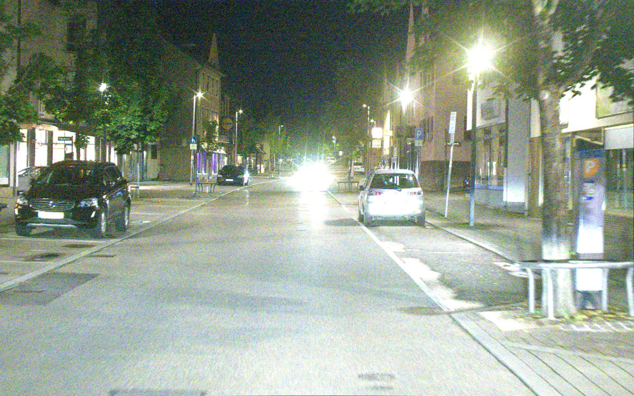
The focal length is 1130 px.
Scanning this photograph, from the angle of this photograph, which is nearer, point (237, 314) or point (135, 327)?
point (135, 327)

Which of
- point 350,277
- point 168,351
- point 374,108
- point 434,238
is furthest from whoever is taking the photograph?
point 374,108

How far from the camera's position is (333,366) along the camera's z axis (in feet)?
30.3

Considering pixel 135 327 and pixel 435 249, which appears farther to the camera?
pixel 435 249

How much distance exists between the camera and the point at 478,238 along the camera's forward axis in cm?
2467

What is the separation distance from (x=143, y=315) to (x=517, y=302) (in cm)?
465

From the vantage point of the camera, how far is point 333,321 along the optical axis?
12.1 m

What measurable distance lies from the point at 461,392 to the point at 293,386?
48.2 inches

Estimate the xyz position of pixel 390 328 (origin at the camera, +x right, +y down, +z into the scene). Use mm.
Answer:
(771, 1363, 11514)

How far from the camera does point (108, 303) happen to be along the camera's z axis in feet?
44.4

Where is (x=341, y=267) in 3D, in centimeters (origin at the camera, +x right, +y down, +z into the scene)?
(44, 119, 1831)

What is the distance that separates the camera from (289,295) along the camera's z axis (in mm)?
14393

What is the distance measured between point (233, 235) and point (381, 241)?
3.81m

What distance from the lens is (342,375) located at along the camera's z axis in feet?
29.0

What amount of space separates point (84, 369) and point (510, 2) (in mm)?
8137

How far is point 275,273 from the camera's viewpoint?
57.5 feet

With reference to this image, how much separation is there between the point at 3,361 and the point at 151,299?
180 inches

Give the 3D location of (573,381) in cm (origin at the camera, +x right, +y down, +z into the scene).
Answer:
(191, 138, 836)

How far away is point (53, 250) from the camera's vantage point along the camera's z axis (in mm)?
21193

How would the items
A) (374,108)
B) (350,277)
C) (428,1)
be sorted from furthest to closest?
(374,108), (350,277), (428,1)

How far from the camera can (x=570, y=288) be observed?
11559 millimetres

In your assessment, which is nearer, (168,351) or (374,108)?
(168,351)

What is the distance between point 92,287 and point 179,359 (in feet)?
20.1
